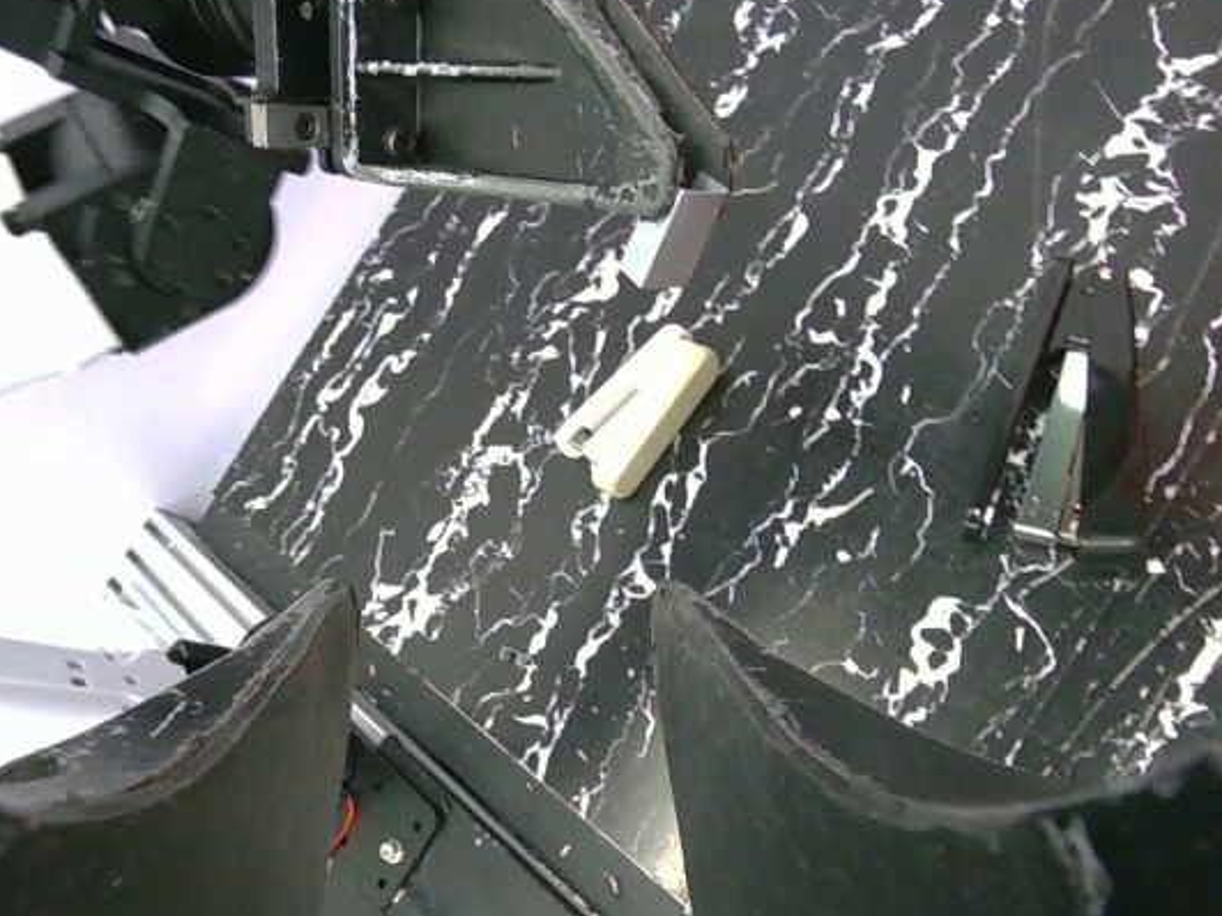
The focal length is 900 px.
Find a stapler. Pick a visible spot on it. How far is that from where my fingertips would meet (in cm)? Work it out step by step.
Where the fingertips would meet: at (506, 608), depth: about 14.9 cm
Stapler: at (1089, 468), depth: about 40.5 cm
Forward = object depth - fingertip depth = 40.5 - 14.9 = 25.6 cm
Right of the fingertips: about 26.1 cm
Down from the fingertips: about -3.0 cm
Distance = sqrt(forward^2 + right^2 + down^2) = sqrt(25.6^2 + 26.1^2 + (-3.0)^2) = 36.7 cm
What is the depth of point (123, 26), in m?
0.23
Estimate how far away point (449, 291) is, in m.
0.69
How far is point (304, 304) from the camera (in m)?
0.78
